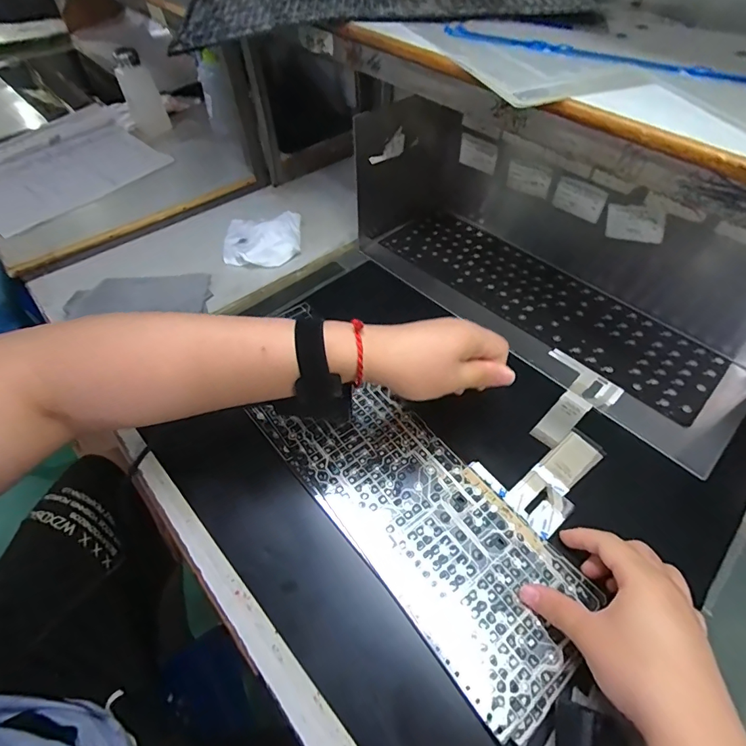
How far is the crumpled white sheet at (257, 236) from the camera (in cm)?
58.5
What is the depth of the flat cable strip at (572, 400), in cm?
43.5
